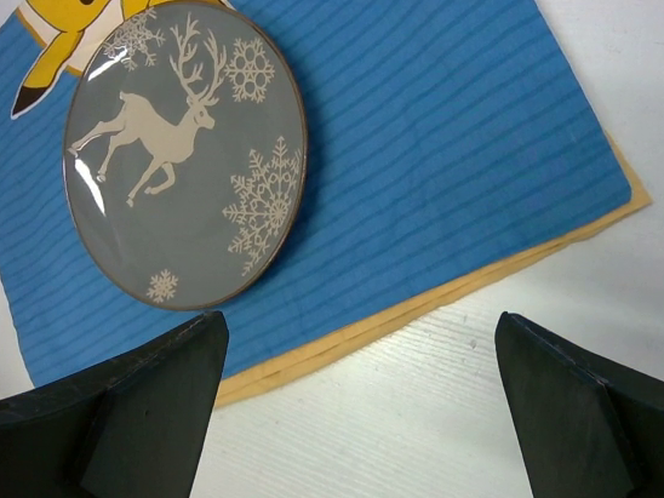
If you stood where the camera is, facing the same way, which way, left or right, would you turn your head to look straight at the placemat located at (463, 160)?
right

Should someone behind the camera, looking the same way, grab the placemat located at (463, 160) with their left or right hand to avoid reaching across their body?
right

